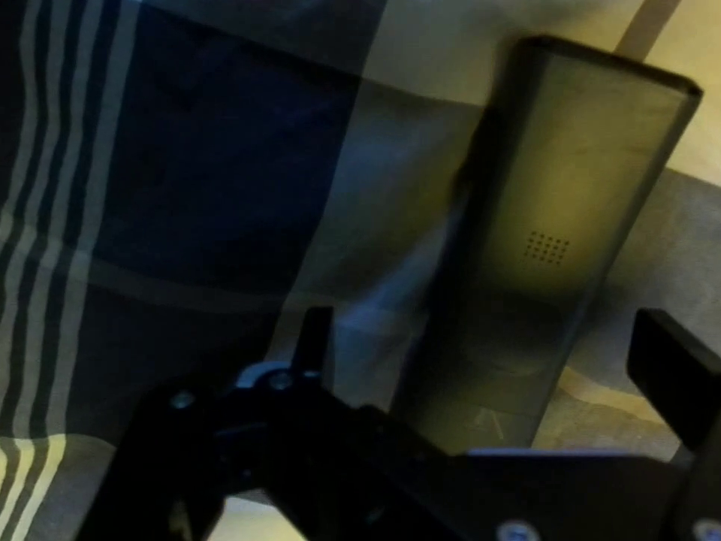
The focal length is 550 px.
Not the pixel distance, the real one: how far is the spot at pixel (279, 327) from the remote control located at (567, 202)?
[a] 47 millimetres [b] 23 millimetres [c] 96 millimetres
[c] 96 millimetres
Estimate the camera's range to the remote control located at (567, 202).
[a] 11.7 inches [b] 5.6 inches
[b] 5.6 inches
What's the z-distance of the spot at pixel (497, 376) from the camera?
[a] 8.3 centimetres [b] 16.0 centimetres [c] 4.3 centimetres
[b] 16.0 centimetres
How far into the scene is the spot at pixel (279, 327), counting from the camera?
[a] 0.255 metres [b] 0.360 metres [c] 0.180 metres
[c] 0.180 metres
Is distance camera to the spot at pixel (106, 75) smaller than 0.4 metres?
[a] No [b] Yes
[b] Yes
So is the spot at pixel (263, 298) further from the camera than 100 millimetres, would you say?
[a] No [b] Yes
[b] Yes
